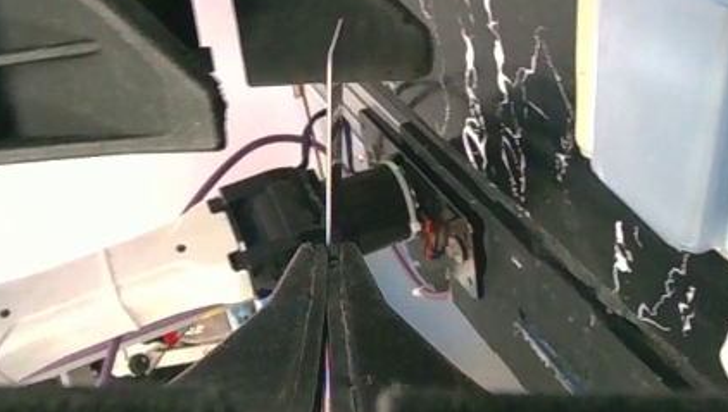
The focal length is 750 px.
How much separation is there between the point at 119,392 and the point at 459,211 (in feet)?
1.558

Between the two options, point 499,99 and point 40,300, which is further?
point 40,300

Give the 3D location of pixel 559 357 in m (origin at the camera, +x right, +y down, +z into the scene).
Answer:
(0.115, 0.089, 0.450)

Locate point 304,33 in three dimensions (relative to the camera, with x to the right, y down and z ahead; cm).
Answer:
(-1.8, -5.2, 22.2)

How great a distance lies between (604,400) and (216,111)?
0.123 meters

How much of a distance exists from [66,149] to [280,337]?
0.326ft

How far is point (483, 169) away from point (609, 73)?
0.178 metres

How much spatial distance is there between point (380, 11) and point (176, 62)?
0.074m

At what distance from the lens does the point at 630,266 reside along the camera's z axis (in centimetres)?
33.6

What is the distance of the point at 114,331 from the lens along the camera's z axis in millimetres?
511

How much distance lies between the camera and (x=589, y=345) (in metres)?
0.410

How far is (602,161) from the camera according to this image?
11.76 inches

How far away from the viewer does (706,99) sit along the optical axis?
0.233 m

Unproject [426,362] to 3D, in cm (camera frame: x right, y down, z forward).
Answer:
(0.7, 1.8, 8.6)

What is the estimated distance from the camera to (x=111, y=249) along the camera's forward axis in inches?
20.40

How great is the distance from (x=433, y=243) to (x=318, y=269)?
1.478ft

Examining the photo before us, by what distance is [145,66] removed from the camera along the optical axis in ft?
0.504

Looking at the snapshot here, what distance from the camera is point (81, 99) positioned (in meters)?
0.168

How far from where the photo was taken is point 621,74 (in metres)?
0.269

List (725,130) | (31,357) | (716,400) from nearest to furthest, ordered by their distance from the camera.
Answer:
1. (716,400)
2. (725,130)
3. (31,357)

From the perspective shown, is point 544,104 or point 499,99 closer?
point 544,104

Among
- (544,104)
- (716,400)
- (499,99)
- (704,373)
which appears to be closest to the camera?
(716,400)
